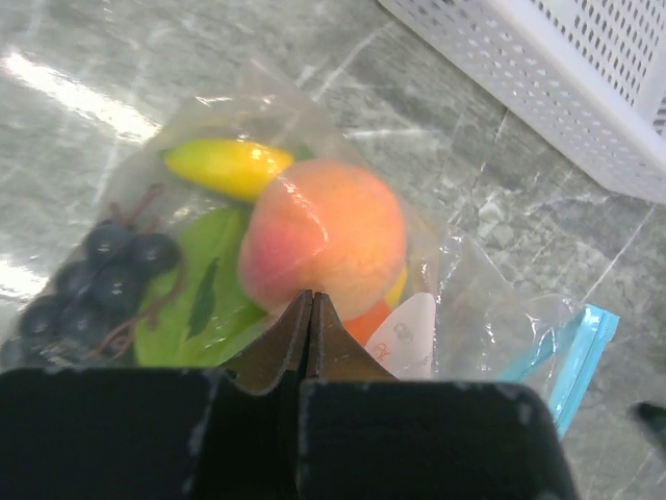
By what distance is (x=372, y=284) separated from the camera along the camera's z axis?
16.9cm

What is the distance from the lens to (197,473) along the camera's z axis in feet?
0.107

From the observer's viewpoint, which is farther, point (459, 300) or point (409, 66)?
point (459, 300)

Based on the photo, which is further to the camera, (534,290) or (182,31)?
(534,290)

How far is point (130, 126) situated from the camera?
20.6cm

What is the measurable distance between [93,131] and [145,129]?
2.4 cm

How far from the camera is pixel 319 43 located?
24.1cm

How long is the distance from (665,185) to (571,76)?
138 mm

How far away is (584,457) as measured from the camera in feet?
1.297

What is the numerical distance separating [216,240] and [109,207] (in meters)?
0.058

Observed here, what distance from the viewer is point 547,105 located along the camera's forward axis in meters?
0.247

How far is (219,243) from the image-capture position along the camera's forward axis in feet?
0.667

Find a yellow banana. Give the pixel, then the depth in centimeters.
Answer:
[224,167], 19.4 centimeters

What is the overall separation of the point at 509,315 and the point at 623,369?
18.0cm

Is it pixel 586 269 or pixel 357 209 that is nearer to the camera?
pixel 357 209

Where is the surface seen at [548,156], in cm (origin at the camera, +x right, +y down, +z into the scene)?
(17.7, -7.8, 32.9)

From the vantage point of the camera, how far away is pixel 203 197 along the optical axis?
0.213 meters

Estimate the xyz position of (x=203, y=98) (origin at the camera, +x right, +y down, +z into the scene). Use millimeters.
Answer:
(-69, -83, 219)
